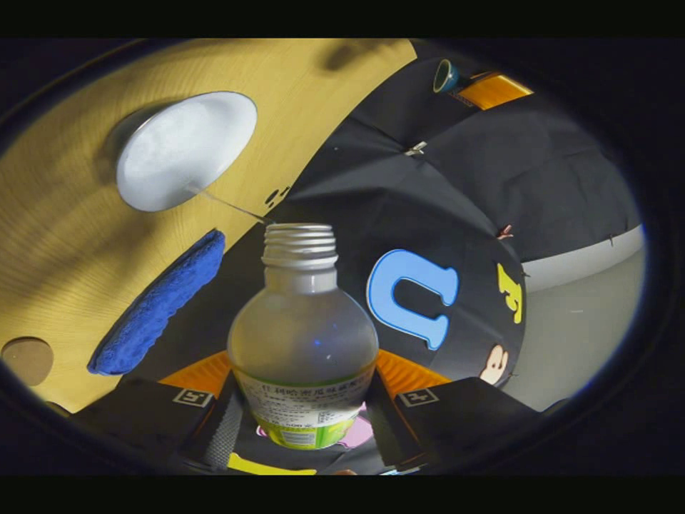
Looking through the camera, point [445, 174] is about 0.55 m away.
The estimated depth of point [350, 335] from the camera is 0.08 m.
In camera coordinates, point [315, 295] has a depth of 0.09 m.
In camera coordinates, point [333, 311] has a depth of 0.08 m.
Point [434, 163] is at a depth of 0.55 m.
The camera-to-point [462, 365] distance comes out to 0.53 m.
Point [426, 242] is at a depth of 0.52 m.
